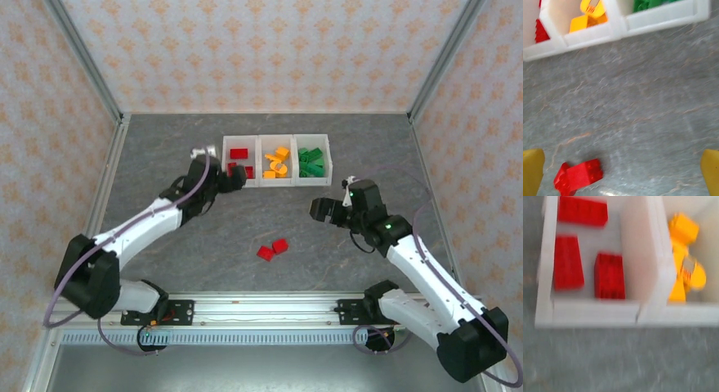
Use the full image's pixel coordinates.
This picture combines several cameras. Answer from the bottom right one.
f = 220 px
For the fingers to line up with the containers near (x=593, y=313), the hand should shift 17mm to the left.
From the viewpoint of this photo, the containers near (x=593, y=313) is 217mm away.
